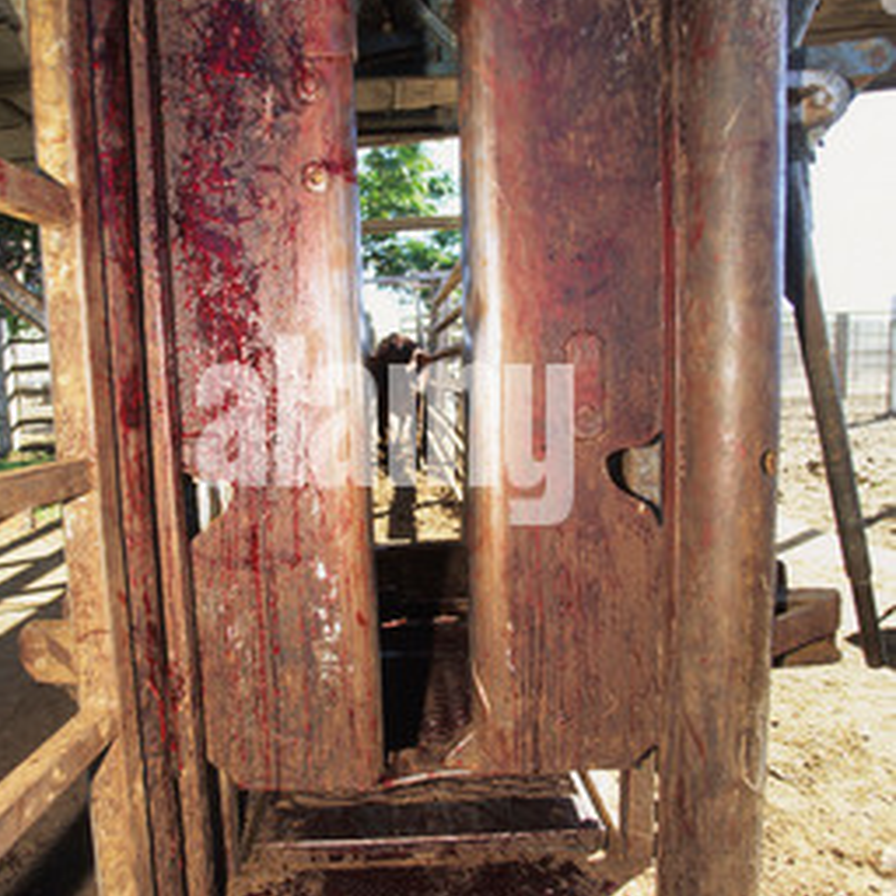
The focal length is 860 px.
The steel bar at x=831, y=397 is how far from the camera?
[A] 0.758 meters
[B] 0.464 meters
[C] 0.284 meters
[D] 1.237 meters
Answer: D
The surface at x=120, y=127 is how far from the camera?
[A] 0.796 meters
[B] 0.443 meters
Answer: A
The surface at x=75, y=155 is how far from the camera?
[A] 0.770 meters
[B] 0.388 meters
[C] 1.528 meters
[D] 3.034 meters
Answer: A
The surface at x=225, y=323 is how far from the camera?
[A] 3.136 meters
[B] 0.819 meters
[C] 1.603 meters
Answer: B
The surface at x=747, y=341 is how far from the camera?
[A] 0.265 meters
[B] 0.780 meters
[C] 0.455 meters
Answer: B
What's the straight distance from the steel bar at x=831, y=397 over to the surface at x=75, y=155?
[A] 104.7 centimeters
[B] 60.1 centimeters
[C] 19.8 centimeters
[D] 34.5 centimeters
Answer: A
